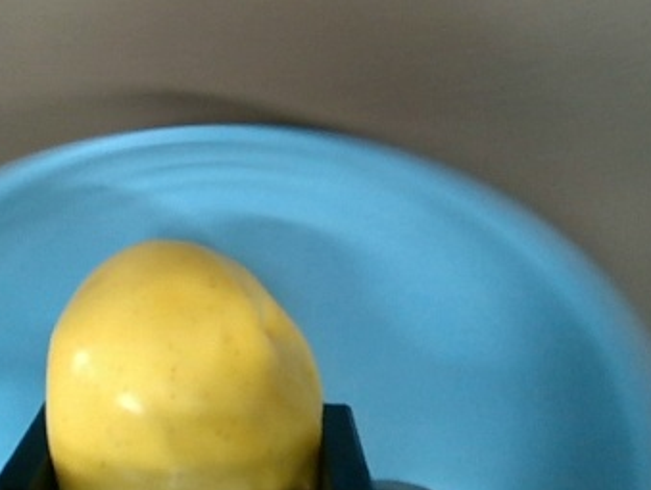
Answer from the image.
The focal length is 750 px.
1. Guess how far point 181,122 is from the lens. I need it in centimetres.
16.8 cm
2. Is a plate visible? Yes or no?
yes
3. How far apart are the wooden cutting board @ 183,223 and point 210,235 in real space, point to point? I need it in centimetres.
wooden cutting board not found
